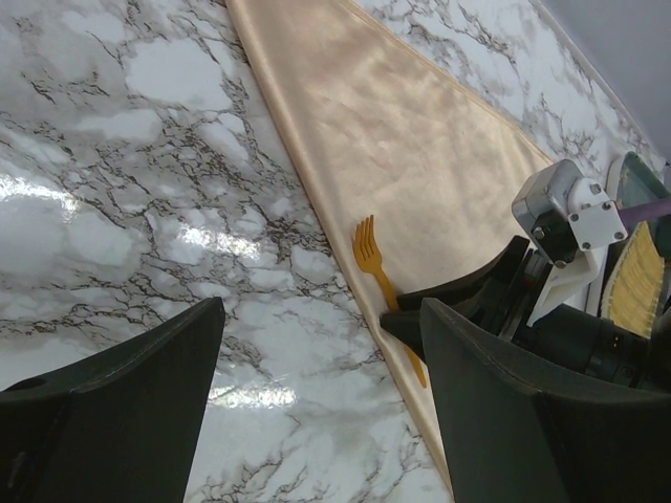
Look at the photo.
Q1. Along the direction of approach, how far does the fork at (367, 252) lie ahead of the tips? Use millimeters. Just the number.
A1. 128

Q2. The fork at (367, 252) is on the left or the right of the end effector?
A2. right

